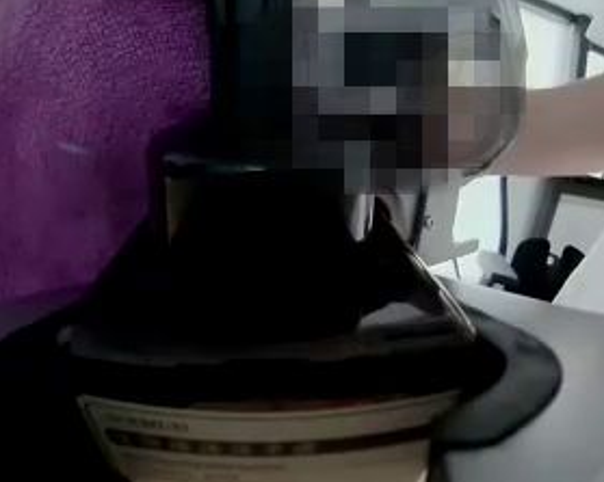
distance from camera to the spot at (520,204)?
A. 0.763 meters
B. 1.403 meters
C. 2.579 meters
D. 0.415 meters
B
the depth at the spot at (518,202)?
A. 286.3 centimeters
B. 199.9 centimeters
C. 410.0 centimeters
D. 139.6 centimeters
D
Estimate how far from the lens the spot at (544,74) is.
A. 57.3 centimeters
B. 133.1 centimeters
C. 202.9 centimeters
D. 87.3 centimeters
B
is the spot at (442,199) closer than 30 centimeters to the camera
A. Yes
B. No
A
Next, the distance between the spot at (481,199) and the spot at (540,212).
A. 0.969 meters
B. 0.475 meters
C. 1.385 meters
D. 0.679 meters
B
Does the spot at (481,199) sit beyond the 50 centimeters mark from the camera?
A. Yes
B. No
A
